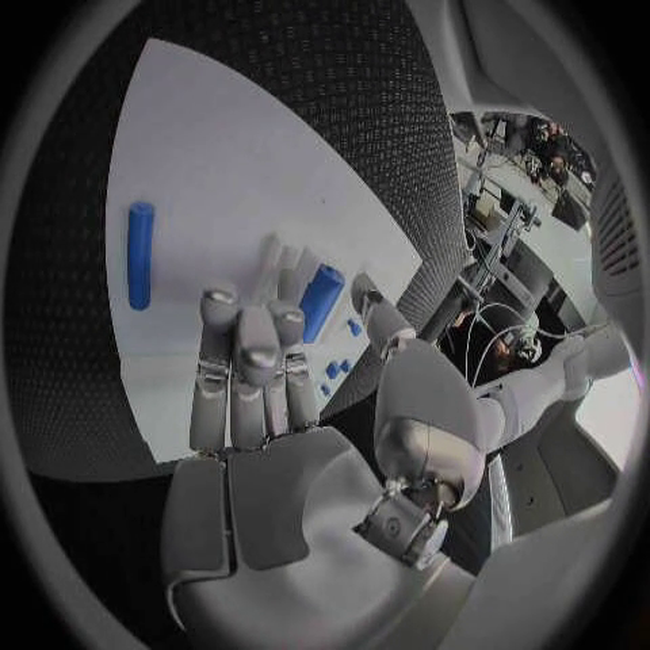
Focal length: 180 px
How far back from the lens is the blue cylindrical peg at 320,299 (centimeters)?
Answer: Estimated at 15.5 cm.
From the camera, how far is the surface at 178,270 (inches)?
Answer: 3.9 in, roughly.
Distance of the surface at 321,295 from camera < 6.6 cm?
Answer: nope
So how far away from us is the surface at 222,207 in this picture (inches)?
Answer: About 3.7 in.
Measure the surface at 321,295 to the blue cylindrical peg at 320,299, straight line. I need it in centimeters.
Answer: Straight line: 0.3 cm.
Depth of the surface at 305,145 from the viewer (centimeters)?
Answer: I'd say 9.8 cm.
